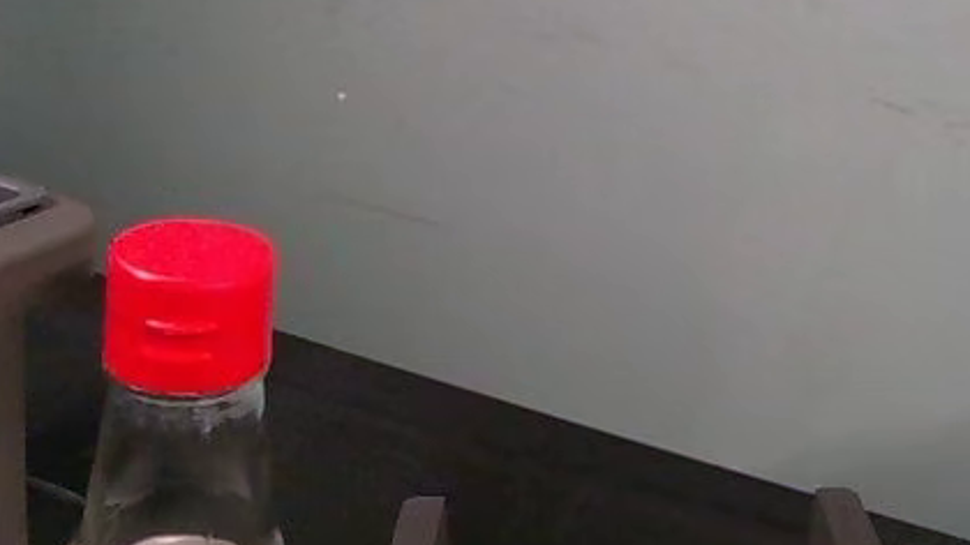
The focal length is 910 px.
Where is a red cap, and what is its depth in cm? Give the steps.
Position in the image: (190, 280)
Edge pixels: (189, 220), (189, 393)
Span in the image = 393 - 220 = 173 px
Real span ~ 3.2 cm
Depth = focal length * real span / span in the image = 910 * 3.2 / 173 = 16.8 cm
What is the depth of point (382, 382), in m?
0.446
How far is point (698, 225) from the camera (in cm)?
71.6
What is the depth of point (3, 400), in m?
0.181
